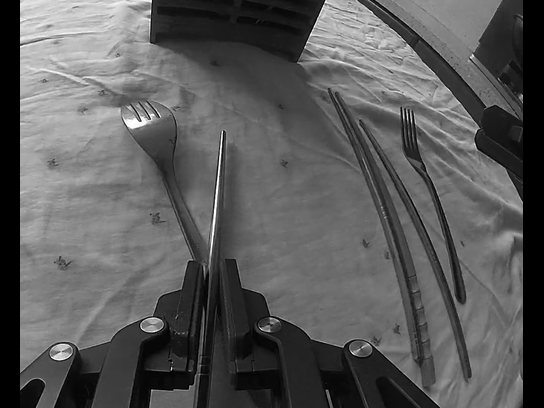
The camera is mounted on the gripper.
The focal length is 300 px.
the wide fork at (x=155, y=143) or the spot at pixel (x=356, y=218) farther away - the spot at pixel (x=356, y=218)
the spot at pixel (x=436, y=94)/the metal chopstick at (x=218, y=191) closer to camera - the metal chopstick at (x=218, y=191)
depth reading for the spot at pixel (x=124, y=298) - 10.8cm
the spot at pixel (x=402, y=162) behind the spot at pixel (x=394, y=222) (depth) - 4.6cm
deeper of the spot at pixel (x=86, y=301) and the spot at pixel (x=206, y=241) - the spot at pixel (x=206, y=241)
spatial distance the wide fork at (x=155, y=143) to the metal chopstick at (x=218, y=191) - 4.2cm
